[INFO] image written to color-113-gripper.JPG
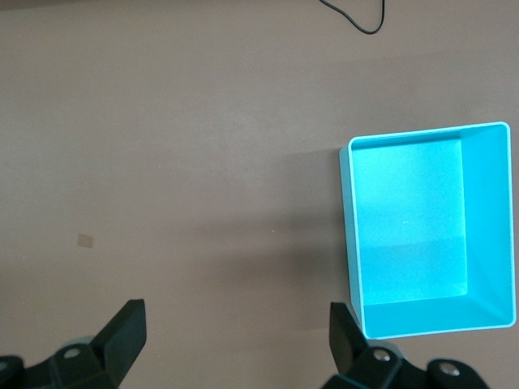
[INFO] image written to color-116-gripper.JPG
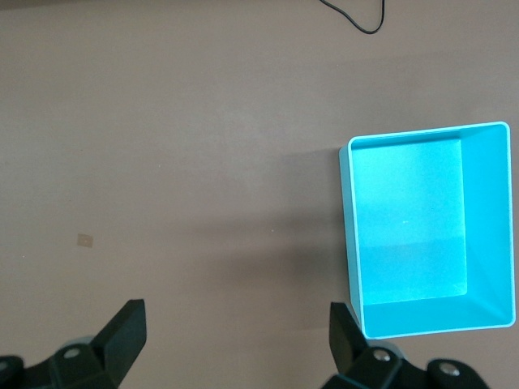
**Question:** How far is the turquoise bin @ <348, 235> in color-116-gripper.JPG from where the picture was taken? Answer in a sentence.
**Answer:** The camera is 540 millimeters from the turquoise bin @ <348, 235> in color-116-gripper.JPG.

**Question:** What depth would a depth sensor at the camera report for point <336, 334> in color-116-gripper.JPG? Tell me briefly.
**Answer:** Looks like 135 millimeters.

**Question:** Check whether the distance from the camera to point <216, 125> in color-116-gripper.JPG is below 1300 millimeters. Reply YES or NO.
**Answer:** YES

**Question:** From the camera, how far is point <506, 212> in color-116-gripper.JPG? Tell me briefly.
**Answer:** 482 millimeters from the camera.

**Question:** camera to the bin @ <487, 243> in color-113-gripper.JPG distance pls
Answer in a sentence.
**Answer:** The bin @ <487, 243> in color-113-gripper.JPG sits about 529 millimeters away.

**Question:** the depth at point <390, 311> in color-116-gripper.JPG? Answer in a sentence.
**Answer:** It's roughly 567 millimeters from the lens.

